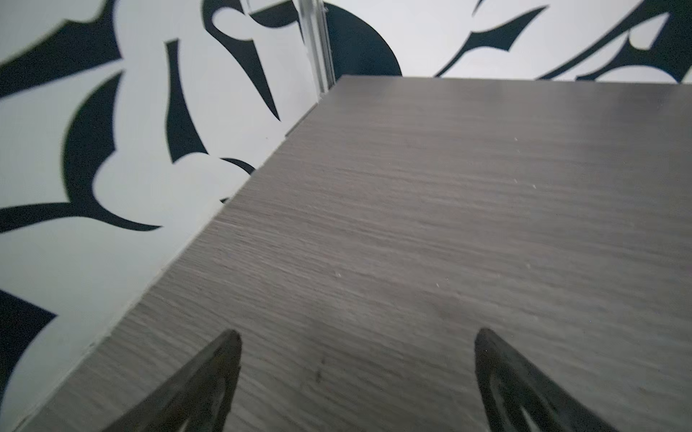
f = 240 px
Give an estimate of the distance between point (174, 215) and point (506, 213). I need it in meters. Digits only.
0.336
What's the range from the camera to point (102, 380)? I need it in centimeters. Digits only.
15.3
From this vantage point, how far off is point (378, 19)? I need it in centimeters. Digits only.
41.7
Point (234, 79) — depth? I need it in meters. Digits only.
0.315
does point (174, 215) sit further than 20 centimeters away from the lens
Yes.
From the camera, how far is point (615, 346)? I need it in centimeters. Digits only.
13.3
